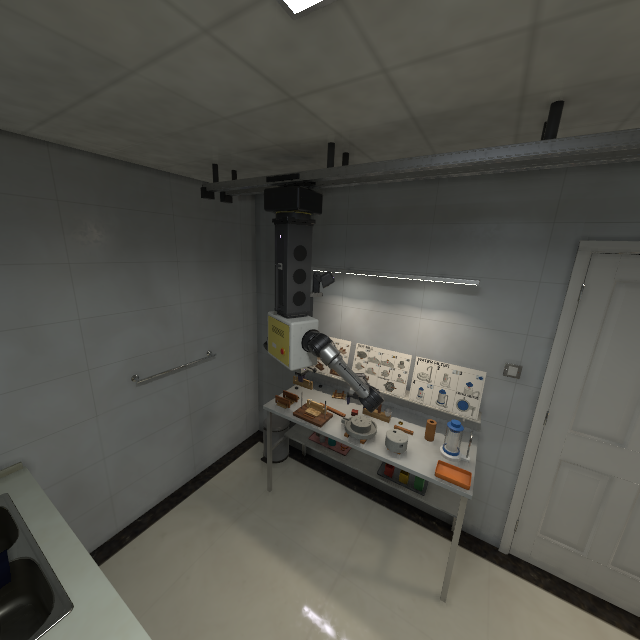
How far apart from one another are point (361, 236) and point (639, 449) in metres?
1.95

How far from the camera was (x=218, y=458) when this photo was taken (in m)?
2.61

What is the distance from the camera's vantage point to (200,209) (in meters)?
2.04

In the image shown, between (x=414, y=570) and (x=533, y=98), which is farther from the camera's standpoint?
(x=414, y=570)

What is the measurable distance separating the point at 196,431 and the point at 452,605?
2.08 metres

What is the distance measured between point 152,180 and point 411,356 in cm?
203.6

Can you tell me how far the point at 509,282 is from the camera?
1.59 metres

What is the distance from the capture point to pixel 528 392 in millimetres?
1648

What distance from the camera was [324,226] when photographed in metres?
2.15

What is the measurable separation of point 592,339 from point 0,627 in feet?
9.09

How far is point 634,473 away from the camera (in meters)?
1.46

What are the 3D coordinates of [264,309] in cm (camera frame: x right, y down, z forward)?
(-53.2, -10.1, 265.6)

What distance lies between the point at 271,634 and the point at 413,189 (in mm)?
2634

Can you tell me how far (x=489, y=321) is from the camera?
168.4cm

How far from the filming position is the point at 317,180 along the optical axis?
127.4 cm

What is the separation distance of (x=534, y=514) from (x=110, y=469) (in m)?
2.73

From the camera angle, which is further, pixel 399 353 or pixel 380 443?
pixel 399 353

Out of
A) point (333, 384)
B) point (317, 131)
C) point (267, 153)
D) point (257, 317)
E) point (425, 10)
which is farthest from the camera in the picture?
point (257, 317)

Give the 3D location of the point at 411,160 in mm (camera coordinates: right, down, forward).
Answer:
(340, -593, 1029)

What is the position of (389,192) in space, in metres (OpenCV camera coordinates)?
(0.463, -0.850, 1.847)

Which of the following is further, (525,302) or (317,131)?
(525,302)

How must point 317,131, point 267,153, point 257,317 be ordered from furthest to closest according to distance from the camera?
1. point 257,317
2. point 267,153
3. point 317,131

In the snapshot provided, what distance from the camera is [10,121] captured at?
1.11 metres
